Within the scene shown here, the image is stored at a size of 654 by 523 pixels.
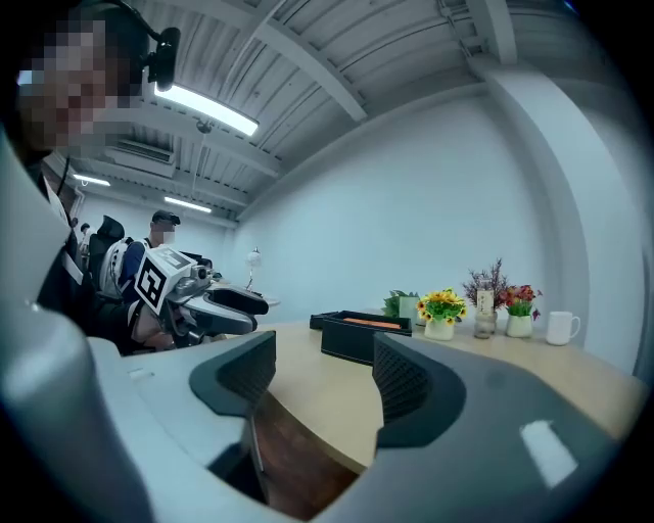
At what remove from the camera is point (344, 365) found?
0.298 metres

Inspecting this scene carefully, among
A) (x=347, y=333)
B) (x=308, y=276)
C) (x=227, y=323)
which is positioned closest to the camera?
(x=227, y=323)

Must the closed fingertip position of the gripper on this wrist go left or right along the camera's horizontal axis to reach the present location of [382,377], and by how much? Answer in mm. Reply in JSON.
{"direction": "right", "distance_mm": 39}

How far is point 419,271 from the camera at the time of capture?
101.4 centimetres

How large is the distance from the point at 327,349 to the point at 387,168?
5.033ft

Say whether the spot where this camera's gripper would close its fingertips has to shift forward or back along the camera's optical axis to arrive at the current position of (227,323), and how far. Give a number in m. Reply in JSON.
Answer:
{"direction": "forward", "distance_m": 0.050}

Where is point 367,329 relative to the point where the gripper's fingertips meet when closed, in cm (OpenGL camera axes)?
(9.5, -10.2, -20.5)

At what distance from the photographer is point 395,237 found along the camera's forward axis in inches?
46.08

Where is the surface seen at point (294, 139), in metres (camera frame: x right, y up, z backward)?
(-0.518, 1.917, -2.080)

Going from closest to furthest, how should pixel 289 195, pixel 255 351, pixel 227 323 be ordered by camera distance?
pixel 255 351, pixel 227 323, pixel 289 195

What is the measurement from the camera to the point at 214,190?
3.094 m

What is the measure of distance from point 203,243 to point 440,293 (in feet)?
18.402

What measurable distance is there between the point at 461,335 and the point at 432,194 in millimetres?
1009

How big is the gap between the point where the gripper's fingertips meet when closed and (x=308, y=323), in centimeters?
57.8

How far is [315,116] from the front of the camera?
5.477 ft

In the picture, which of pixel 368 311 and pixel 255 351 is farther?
pixel 368 311

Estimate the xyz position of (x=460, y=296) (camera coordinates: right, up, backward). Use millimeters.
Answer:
(866, -249, -799)

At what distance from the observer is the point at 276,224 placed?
2516 millimetres

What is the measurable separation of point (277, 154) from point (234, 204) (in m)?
2.667

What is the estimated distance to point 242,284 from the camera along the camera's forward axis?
10.488ft

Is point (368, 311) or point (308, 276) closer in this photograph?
point (368, 311)

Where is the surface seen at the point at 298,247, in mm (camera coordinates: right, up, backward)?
(-371, 142, -1996)

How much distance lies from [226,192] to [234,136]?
71.59 inches

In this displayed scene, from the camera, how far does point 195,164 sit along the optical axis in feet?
6.992

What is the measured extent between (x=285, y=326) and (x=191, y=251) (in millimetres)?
5104

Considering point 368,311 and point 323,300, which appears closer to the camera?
point 368,311

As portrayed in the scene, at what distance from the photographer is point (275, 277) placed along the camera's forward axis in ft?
7.486
